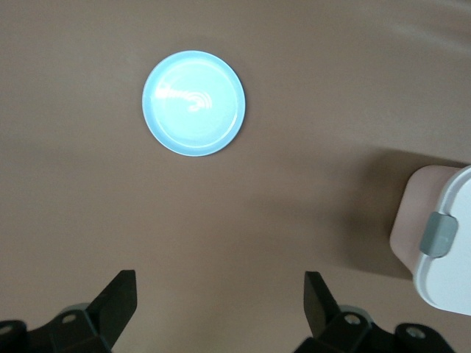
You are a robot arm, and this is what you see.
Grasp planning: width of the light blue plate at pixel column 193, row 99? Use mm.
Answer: Somewhere near 185 mm.
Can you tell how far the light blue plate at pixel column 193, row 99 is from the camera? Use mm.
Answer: Maybe 521 mm.
